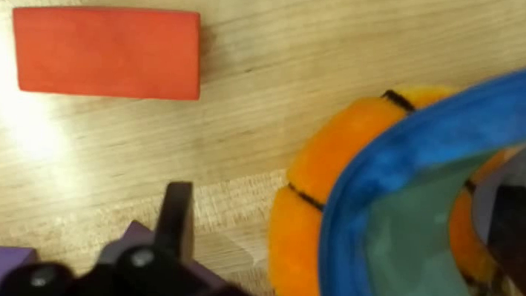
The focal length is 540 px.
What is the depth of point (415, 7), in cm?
24.9
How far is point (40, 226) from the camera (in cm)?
29.8
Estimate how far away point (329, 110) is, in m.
0.267
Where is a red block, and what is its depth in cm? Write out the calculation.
Location: (92, 50)
Edge pixels: (15, 48), (198, 56)
Span in the image = √((198 − 15)² + (56 − 48)²) = 183 px
Actual span ≈ 7.8 cm
Distance = focal length × actual span / span in the image = 540 × 7.8 / 183 = 23.0 cm
